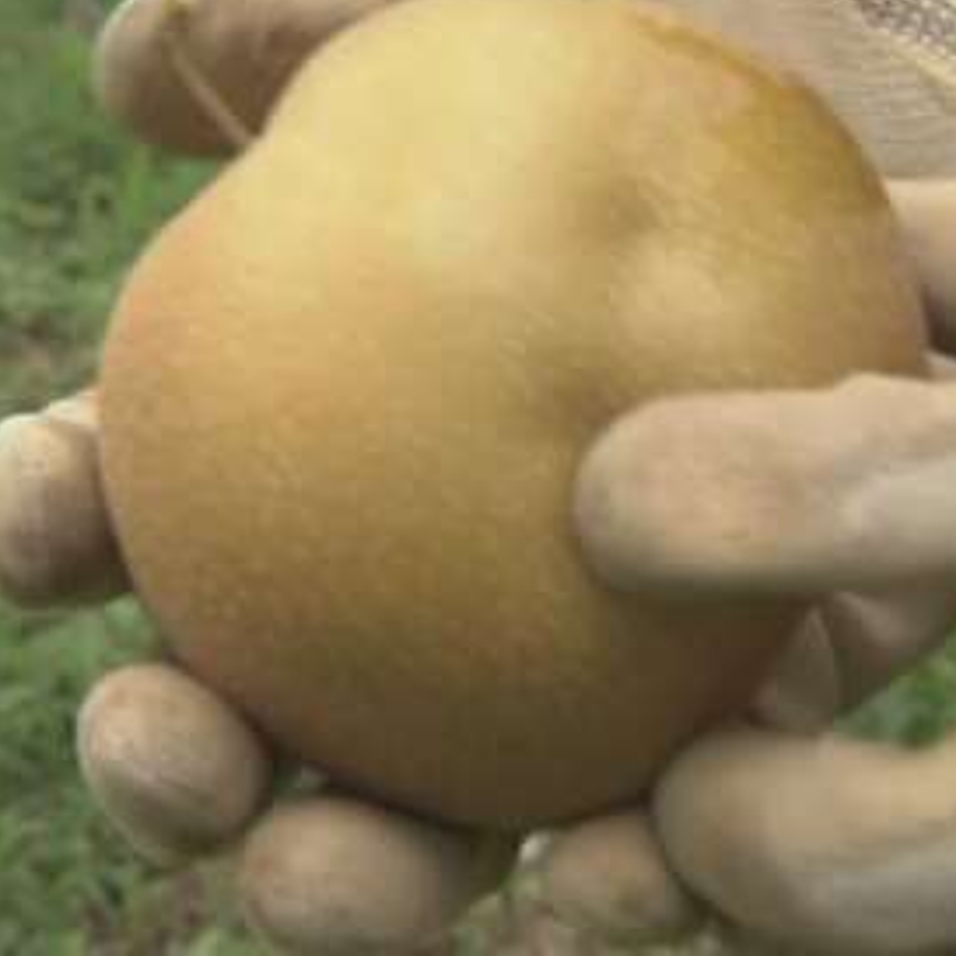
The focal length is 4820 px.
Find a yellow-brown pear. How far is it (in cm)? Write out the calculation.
Location: (481, 386)
Edge pixels: (285, 744), (677, 22)
Span in the image = sqrt((677 - 285)**2 + (744 - 22)**2) = 822 px
Real span ~ 9.5 cm
Distance = focal length * real span / span in the image = 4820 * 9.5 / 822 = 55.7 cm
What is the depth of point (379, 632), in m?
0.551
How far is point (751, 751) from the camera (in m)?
0.561
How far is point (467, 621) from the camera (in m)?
0.549
